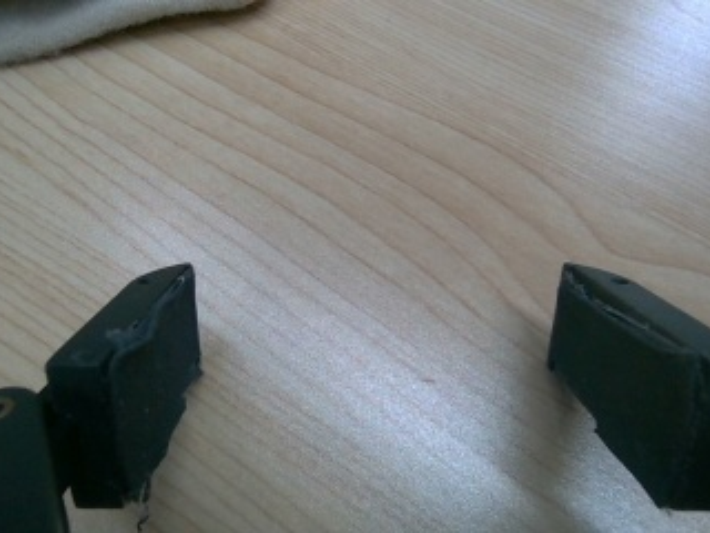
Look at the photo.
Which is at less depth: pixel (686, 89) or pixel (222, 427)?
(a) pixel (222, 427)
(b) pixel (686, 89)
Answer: a
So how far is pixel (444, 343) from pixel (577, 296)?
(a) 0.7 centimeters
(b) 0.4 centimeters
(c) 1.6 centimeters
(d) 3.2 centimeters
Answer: d
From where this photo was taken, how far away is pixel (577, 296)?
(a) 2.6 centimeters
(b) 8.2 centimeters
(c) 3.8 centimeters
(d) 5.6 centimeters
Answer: b
